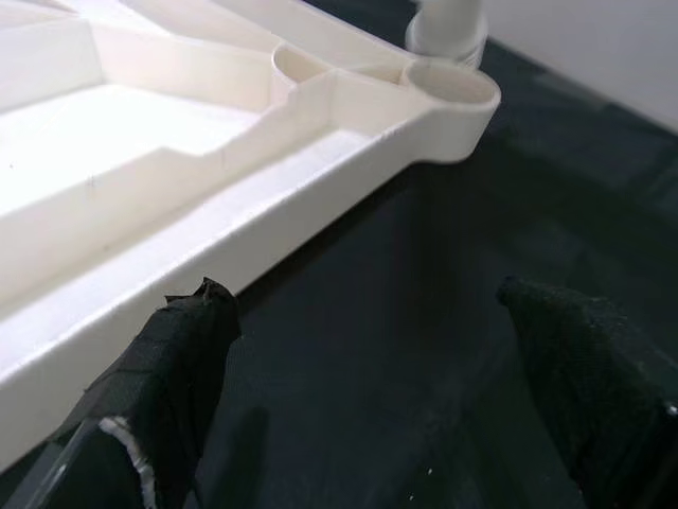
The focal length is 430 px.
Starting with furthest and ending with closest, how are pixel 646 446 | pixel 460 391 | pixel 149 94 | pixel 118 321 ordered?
pixel 149 94 → pixel 460 391 → pixel 118 321 → pixel 646 446

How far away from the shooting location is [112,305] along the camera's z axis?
115mm

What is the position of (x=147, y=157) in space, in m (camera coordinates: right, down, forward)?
(-0.079, -0.040, 0.174)

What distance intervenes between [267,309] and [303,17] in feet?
0.63

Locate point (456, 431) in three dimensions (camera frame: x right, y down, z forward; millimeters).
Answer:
(36, 57, 142)

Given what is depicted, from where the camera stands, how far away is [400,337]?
0.17m

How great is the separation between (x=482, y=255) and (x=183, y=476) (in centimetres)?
16.3

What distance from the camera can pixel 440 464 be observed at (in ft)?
0.44

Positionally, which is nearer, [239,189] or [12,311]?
[12,311]

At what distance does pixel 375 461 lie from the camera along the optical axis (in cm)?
13.3

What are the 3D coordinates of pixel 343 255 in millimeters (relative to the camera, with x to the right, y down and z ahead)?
(-1, 0, 188)

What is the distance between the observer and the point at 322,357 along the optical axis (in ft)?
0.51

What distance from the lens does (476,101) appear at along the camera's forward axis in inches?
10.22

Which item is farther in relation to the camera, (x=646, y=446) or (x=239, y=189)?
(x=239, y=189)

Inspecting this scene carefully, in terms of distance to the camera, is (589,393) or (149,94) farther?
(149,94)

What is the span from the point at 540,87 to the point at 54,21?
33.0 cm

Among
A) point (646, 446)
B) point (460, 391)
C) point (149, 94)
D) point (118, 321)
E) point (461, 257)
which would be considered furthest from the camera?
point (149, 94)

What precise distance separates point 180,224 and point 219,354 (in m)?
0.11

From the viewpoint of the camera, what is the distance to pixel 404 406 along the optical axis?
146 millimetres

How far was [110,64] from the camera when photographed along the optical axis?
0.25m

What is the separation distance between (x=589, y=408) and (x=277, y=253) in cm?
12.5

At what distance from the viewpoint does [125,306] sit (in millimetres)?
118

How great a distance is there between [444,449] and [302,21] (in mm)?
245
